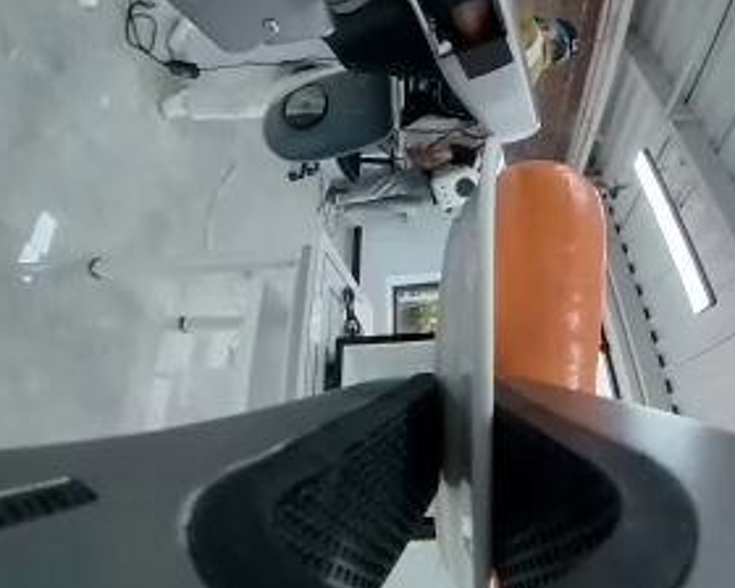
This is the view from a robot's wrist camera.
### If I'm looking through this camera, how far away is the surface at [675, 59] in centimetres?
About 208 centimeters.

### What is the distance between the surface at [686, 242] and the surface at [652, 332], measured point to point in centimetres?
About 185 centimeters.

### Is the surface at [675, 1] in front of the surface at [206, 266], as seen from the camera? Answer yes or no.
No.

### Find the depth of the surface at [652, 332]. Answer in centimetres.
About 353 centimeters.

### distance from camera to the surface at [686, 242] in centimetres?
About 206 centimeters.

